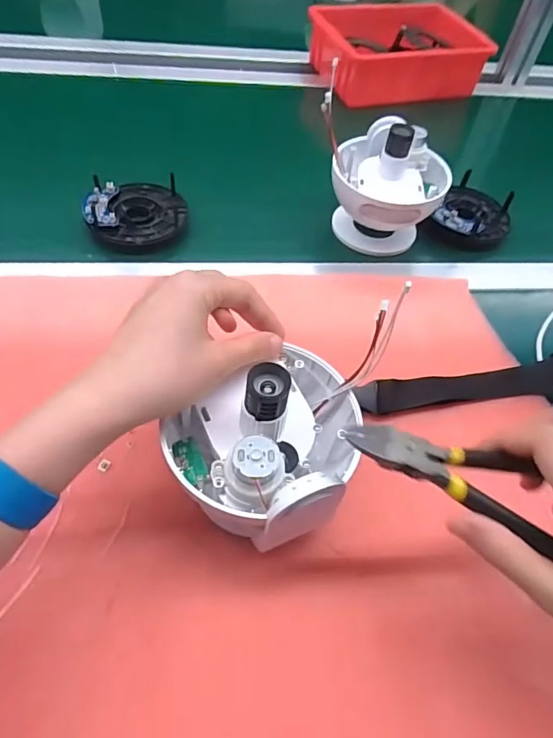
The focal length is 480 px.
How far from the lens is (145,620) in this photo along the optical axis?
28.1cm

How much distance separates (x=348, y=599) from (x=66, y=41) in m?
1.105

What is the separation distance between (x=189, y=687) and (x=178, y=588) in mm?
52

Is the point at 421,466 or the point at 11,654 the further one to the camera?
the point at 11,654

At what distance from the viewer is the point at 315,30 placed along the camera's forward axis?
733 mm

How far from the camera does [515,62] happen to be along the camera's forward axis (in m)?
0.779

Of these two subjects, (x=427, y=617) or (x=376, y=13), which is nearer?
(x=427, y=617)

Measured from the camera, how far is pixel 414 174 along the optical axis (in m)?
0.483

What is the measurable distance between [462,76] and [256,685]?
83.0cm

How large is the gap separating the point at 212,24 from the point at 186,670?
124.2 cm

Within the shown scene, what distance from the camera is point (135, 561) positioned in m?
0.298

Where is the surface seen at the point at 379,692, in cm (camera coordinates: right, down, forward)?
(5.9, 18.4, 27.3)

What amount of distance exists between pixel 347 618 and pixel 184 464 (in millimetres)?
137

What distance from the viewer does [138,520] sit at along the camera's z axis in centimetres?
31.5

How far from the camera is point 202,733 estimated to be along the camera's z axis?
25.8 cm

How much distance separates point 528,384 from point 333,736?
0.306 meters

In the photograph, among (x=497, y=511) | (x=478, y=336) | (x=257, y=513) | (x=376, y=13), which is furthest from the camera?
(x=376, y=13)

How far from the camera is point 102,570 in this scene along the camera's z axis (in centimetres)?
29.3

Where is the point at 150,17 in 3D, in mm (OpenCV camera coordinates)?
(-269, -749, 1023)

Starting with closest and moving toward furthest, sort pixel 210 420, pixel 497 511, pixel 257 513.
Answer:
1. pixel 497 511
2. pixel 257 513
3. pixel 210 420

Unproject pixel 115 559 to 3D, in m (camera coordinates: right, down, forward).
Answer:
(-0.100, 0.118, 0.298)

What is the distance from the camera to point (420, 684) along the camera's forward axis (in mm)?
277

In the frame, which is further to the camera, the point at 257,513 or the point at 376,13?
the point at 376,13
